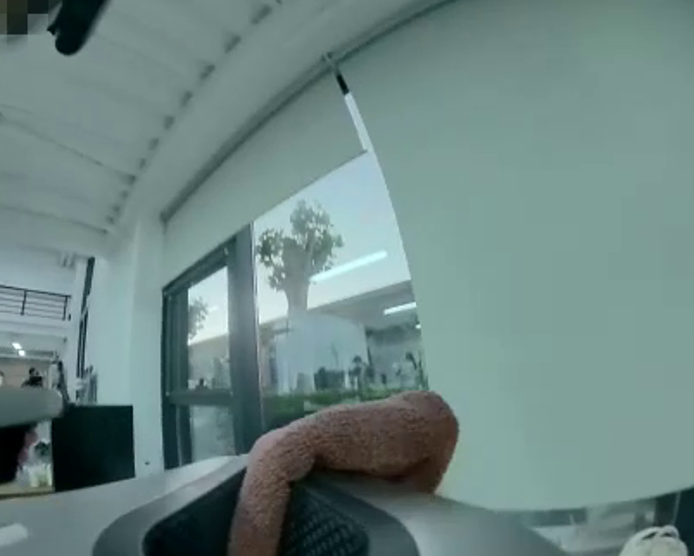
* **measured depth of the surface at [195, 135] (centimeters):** 141.3
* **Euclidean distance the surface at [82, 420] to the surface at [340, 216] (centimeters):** 145.0
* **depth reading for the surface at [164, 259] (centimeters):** 173.9
